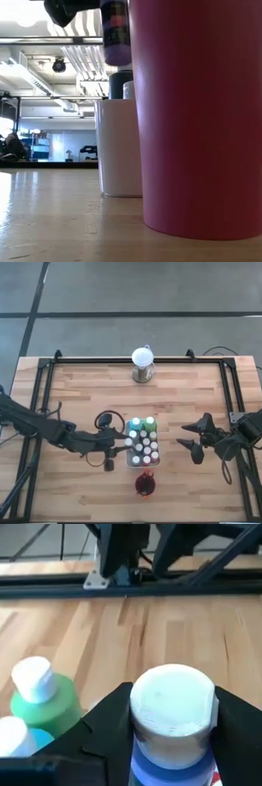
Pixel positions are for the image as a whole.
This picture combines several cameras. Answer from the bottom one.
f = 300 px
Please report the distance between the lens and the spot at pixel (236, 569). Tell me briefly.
600 millimetres.
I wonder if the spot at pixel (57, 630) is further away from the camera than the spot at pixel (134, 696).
yes
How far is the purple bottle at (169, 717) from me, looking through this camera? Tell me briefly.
86 millimetres, roughly.
